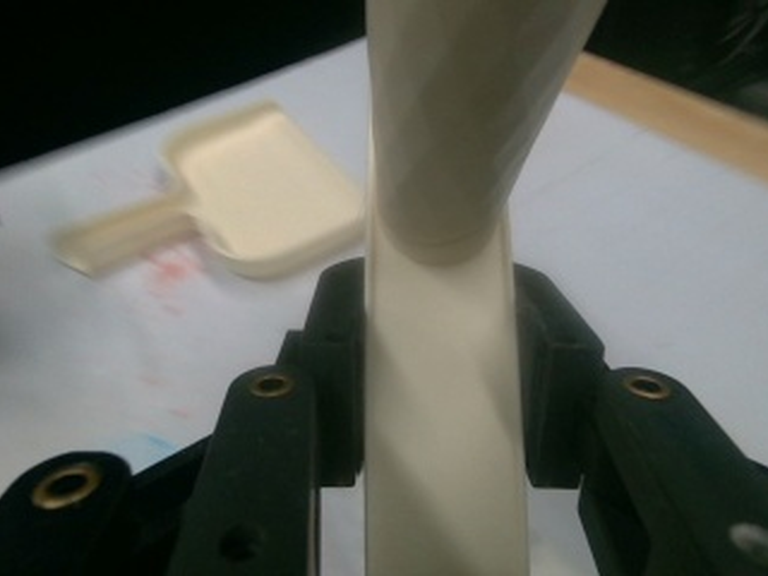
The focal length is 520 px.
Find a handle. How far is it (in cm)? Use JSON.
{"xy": [104, 243], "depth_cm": 30.8}
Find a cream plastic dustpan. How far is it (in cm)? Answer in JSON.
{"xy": [262, 195], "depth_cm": 35.5}
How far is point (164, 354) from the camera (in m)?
0.272
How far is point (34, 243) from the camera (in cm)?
34.2
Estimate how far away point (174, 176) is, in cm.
35.4
